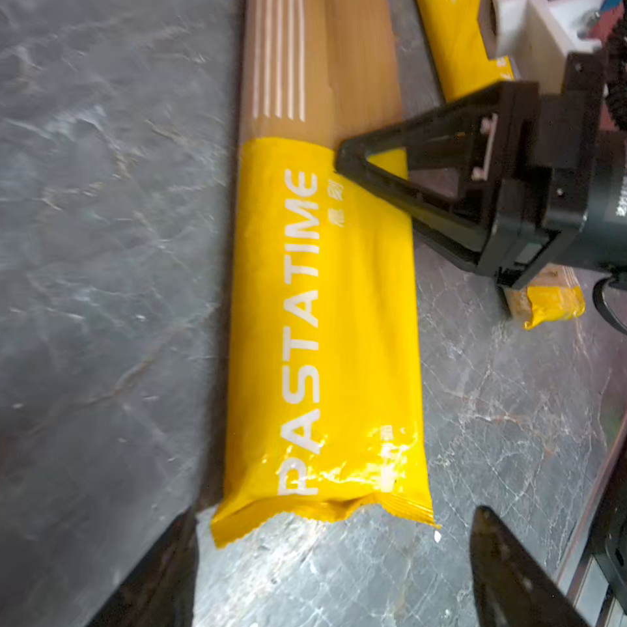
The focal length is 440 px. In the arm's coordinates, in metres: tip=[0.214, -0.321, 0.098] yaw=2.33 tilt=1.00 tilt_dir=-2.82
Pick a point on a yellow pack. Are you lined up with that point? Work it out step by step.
Yellow pack: at (323, 398)
Spot straight below the gripper: (207, 517)
Error right in the picture: about 0.036 m
Error up in the picture: about 0.039 m
Picture right, in the arm's axes = (cos(yaw), sin(yaw)) = (cos(2.33), sin(2.33)) = (-0.688, 0.725)
Picture up, in the arm's axes = (-sin(yaw), cos(yaw)) = (-0.725, -0.688)
Move = error right * picture right + error up * picture up = 0.036 * (-0.688, 0.725) + 0.039 * (-0.725, -0.688) = (-0.053, -0.001) m
New position = tip + move = (0.214, -0.321) + (-0.053, -0.001) = (0.161, -0.322) m
Distance to move = sqrt((-0.053)^2 + (-0.001)^2) = 0.053 m
Lined up (within 0.02 m)? 0.053 >= 0.02, so no
